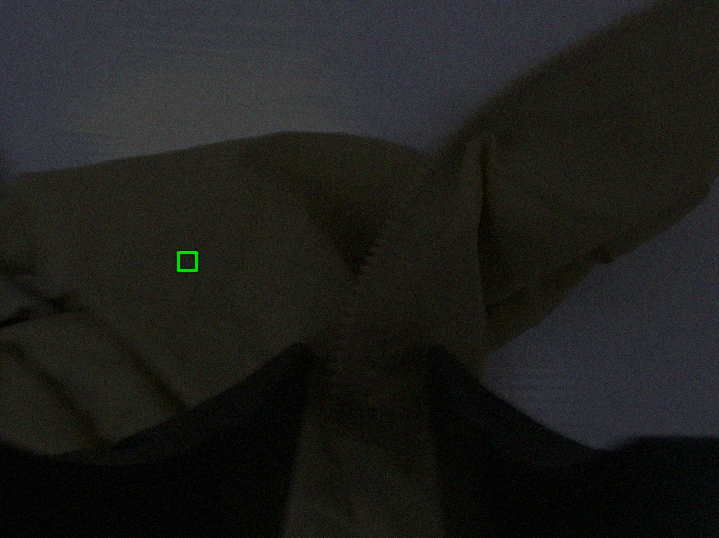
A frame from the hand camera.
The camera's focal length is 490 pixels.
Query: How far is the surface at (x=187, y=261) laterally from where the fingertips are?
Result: Around 59 mm to the left.
